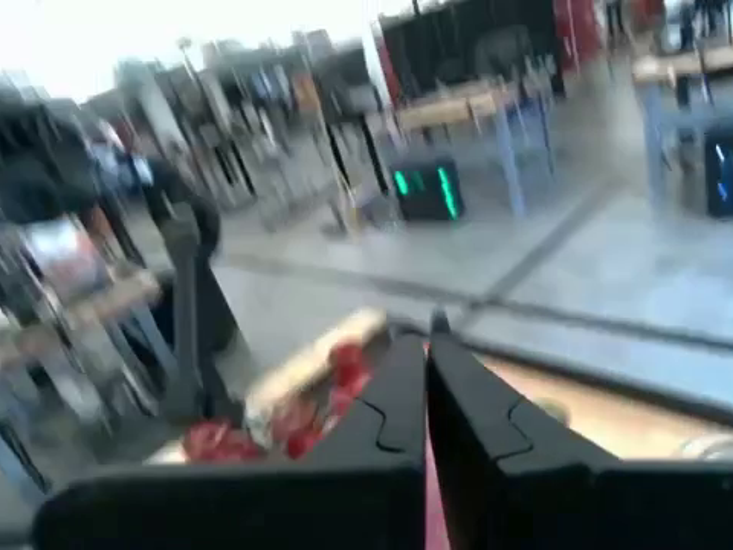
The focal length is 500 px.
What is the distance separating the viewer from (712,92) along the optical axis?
2466 millimetres

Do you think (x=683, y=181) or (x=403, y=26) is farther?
(x=403, y=26)

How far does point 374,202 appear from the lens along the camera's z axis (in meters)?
4.235

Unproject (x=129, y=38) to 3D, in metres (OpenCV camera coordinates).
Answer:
(-1.866, -1.858, 3.896)

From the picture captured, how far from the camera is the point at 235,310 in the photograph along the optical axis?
3426 millimetres

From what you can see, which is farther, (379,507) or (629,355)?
(629,355)

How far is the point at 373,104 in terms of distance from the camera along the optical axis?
3.744m

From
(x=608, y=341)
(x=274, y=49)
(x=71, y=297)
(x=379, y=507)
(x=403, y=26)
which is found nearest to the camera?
(x=379, y=507)

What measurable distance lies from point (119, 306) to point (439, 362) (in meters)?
1.773

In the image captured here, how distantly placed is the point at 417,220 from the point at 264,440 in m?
3.281

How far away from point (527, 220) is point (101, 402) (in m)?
2.725

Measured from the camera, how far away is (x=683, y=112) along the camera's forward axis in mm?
2555

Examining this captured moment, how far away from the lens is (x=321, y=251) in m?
3.919

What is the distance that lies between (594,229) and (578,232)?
0.095 meters

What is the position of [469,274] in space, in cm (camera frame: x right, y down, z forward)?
(60.9, -0.5, 288.9)

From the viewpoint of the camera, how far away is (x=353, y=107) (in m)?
3.733

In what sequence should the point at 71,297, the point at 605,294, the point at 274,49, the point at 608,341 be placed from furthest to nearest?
1. the point at 274,49
2. the point at 605,294
3. the point at 608,341
4. the point at 71,297

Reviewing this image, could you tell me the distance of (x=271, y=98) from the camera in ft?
14.456

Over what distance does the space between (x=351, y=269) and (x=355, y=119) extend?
119.4 centimetres

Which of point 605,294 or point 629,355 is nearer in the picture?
point 629,355

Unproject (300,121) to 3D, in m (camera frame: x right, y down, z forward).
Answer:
(-0.606, -1.410, 4.533)

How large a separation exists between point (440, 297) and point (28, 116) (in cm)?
239.3

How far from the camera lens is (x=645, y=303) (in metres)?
2.129
